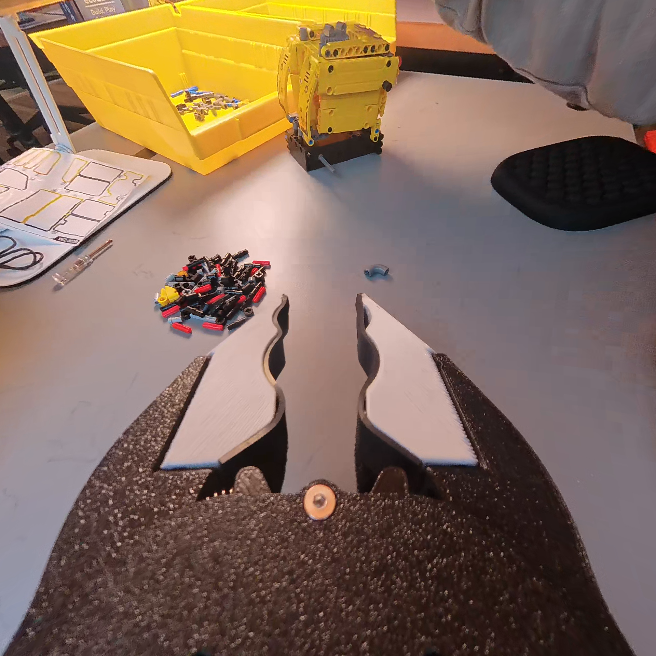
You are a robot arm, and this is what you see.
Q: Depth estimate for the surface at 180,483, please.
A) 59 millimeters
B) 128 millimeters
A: A
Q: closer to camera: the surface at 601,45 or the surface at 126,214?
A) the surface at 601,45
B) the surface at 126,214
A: A
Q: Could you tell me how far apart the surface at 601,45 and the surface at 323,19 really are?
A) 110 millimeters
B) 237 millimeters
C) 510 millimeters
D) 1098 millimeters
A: C
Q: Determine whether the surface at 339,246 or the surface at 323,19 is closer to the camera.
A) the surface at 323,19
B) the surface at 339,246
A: B
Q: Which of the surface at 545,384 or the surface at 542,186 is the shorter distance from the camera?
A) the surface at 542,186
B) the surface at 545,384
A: B
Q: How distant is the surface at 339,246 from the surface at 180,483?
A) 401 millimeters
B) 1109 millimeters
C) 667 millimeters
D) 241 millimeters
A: D
